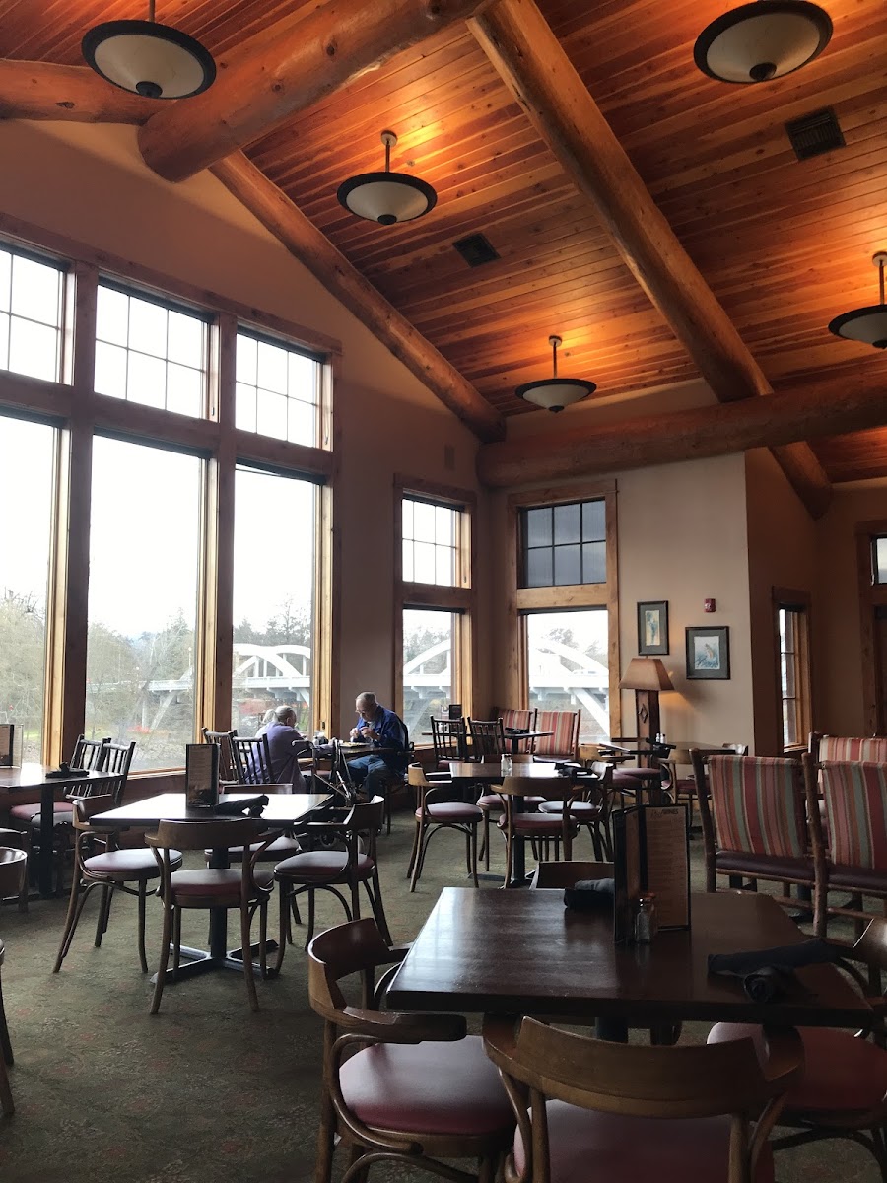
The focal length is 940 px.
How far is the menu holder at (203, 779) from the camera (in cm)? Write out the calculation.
Edges: (202, 743), (201, 808)
True size ≈ 29.2 cm
Size in the image = √((202 − 201)² + (808 − 743)²) = 65 px
Depth = focal length × true size ÷ size in the image = 940 × 29.2 ÷ 65 = 422.3 cm
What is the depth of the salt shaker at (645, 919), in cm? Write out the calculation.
Edges: (646, 894), (645, 944)
True size ≈ 11.2 cm
Size in the image = √((646 − 645)² + (944 − 894)²) = 50 px
Depth = focal length × true size ÷ size in the image = 940 × 11.2 ÷ 50 = 210.6 cm
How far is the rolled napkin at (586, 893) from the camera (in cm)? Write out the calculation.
Edges: (563, 897), (614, 894)
True size ≈ 12.9 cm
Size in the image = √((614 − 563)² + (897 − 894)²) = 51 px
Depth = focal length × true size ÷ size in the image = 940 × 12.9 ÷ 51 = 237.8 cm
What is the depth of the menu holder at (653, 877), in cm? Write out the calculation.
Edges: (632, 807), (632, 940)
True size ≈ 30.0 cm
Size in the image = 940 − 807 = 133 px
Depth = focal length × true size ÷ size in the image = 940 × 30.0 ÷ 133 = 212.0 cm
